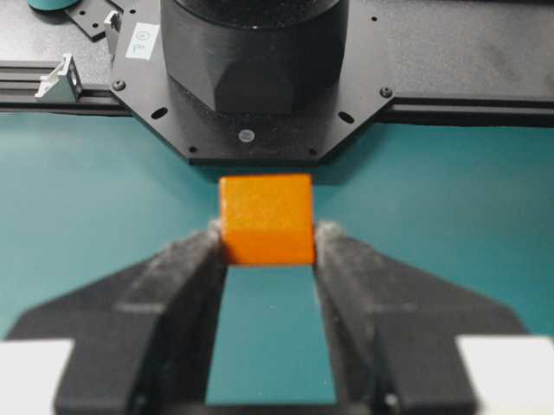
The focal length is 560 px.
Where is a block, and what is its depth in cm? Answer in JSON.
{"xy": [266, 218], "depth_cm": 15.4}
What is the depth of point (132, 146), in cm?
36.5
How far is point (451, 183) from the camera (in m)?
0.363
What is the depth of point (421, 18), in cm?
45.2
